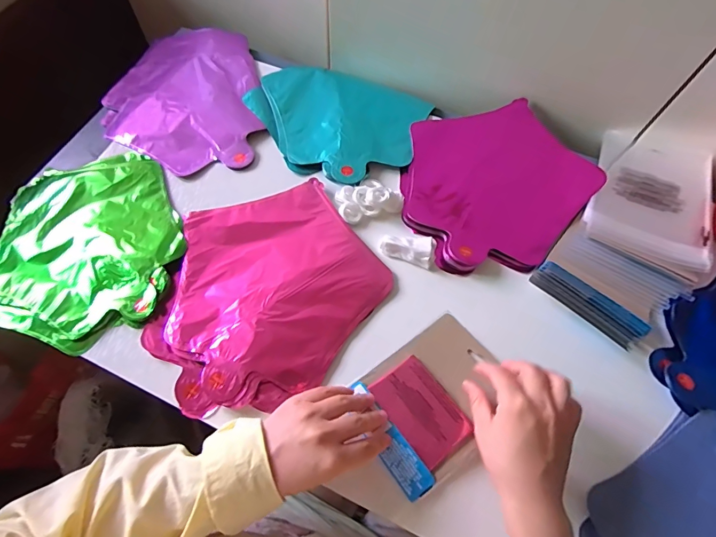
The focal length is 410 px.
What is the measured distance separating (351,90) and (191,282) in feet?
1.18

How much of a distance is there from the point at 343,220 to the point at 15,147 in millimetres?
650

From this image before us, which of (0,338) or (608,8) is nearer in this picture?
(608,8)

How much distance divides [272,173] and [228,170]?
0.202 feet

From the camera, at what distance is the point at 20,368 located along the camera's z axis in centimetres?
86.9

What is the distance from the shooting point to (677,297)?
0.46m

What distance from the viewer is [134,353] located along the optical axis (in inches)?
16.54

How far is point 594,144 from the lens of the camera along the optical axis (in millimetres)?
563

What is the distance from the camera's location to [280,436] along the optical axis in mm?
339

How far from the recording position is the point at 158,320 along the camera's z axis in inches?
17.01

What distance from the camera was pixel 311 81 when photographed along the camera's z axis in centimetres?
60.5

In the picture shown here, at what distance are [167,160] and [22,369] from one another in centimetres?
71.5

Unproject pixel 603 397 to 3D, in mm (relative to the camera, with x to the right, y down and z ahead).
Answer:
(238, 126, 416)

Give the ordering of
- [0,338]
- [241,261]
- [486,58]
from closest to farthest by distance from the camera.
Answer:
[241,261] < [486,58] < [0,338]

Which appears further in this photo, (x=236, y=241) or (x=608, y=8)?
(x=608, y=8)

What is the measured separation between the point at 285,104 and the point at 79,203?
30.7 cm

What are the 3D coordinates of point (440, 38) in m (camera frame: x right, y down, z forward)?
(0.121, -0.344, 0.619)

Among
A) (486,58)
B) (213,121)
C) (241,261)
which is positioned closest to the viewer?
(241,261)

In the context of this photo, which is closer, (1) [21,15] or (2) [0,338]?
(1) [21,15]

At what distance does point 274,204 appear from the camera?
1.647ft

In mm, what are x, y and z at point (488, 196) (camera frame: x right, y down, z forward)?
(159, -89, 513)

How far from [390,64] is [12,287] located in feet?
1.96

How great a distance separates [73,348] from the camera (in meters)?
0.42
